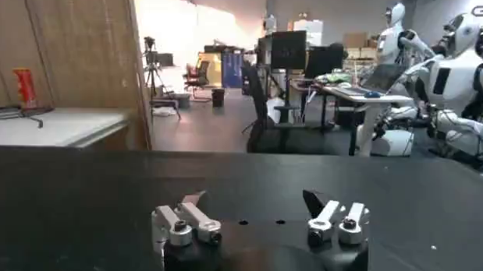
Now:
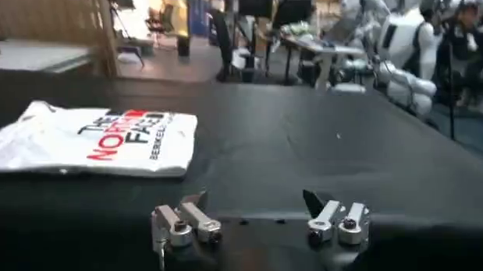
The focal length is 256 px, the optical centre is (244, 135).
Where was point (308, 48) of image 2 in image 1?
[348, 98]
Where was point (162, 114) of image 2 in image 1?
hidden
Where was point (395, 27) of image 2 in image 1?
[448, 71]
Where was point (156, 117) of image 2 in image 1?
hidden
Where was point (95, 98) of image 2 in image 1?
[118, 183]
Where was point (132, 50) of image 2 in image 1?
[169, 104]
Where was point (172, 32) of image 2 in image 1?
[208, 84]
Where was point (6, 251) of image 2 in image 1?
out of view
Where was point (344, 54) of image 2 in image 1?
[391, 102]
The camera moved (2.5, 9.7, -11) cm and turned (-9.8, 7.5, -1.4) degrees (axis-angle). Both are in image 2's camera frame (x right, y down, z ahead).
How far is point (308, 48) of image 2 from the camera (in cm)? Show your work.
Match in image 1: (348, 98)
Lens distortion: small
Without the rotation = (348, 98) rotated by (9.8, -7.5, 1.4) degrees = (315, 57)
Shift in y = 57 - 48 = 9 px, too small to triangulate
Depth by eye ≈ 181.4 cm
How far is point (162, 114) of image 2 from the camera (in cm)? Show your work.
Match in image 1: hidden, so can't triangulate
Depth by eye ≈ 50.6 cm
